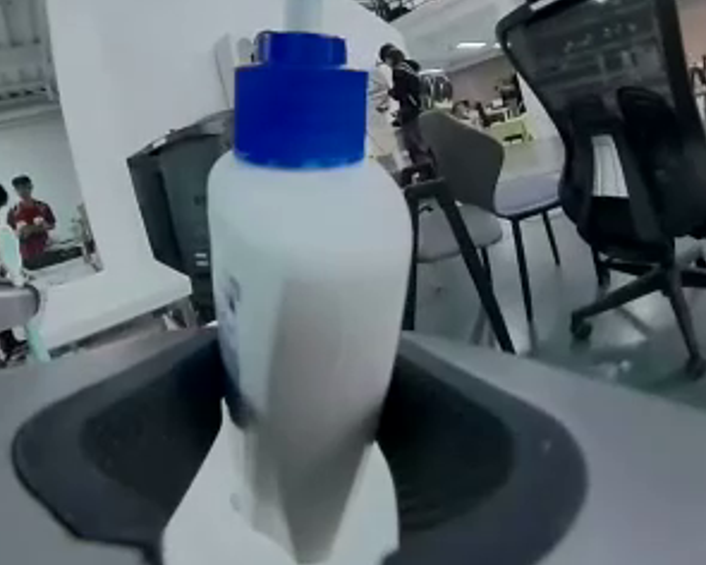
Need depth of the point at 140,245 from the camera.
1.60 m
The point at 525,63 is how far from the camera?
0.85 m
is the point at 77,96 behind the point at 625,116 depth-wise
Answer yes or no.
yes
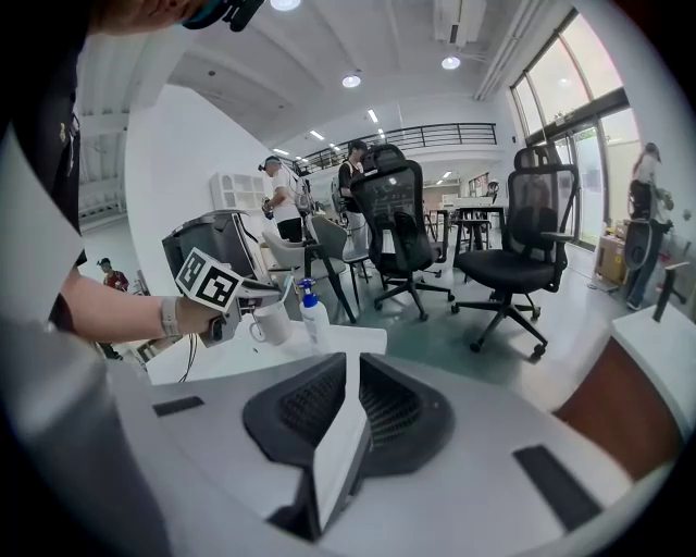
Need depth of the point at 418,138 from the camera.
3.94 m
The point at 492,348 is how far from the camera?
0.71 m
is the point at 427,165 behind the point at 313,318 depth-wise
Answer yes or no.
yes
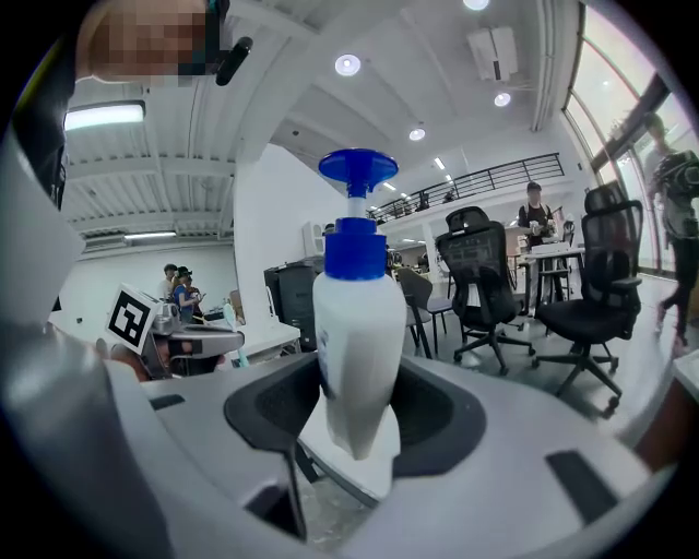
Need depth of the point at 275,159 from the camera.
2.63 m
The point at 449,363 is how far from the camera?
1.12 m
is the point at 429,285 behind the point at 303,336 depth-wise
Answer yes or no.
no
